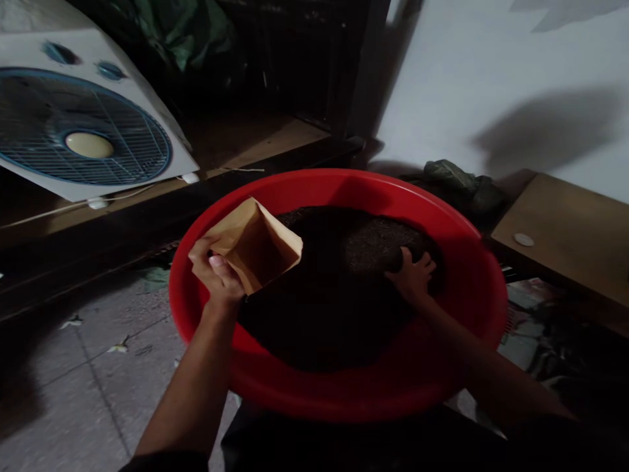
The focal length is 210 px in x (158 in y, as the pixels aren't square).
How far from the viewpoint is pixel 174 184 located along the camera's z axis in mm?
587

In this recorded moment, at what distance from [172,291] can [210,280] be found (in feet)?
0.449

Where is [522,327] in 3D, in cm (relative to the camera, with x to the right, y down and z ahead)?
(104.3, 60.6, 99.9)

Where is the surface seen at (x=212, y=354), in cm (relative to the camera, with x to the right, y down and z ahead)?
(-13.1, 20.1, 27.2)

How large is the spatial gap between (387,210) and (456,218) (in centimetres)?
18.5

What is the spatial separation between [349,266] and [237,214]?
1.221 ft

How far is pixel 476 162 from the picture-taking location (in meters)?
0.778

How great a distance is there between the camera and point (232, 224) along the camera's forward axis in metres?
0.276

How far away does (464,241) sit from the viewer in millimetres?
444

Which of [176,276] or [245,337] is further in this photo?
[245,337]

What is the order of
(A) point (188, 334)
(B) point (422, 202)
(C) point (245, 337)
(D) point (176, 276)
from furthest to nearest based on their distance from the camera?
1. (B) point (422, 202)
2. (C) point (245, 337)
3. (D) point (176, 276)
4. (A) point (188, 334)

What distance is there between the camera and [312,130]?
2.482 ft

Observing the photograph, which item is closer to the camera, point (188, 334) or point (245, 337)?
point (188, 334)

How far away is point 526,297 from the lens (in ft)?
3.491

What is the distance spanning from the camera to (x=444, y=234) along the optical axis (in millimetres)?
487

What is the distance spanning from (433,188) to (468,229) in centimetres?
55.2

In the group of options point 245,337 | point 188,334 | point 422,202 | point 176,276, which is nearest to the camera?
point 188,334

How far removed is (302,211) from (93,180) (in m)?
0.477

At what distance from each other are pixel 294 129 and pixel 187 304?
2.624 ft

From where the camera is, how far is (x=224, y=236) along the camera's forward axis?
0.889 feet

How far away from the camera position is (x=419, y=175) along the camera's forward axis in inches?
36.70

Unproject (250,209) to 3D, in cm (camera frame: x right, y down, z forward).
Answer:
(-8.9, -5.0, 29.5)
